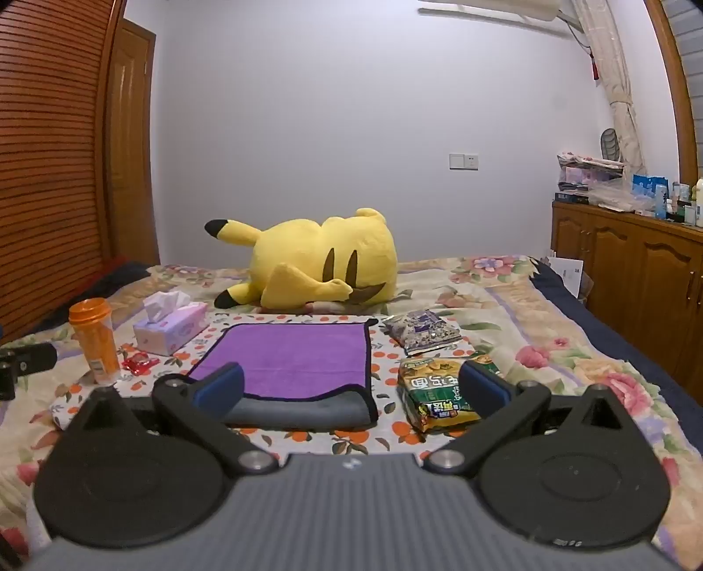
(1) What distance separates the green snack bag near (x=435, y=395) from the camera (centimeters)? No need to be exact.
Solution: Looks like 37 cm.
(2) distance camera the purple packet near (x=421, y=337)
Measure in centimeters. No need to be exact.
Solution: That's 57 cm.
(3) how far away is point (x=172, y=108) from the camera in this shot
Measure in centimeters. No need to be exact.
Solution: About 169 cm.
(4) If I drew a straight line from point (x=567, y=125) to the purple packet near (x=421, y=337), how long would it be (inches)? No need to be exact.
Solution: Looks like 76 in.
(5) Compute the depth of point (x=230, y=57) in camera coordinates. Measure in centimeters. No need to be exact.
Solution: That's 158 cm.
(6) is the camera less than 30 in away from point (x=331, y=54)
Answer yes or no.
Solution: no
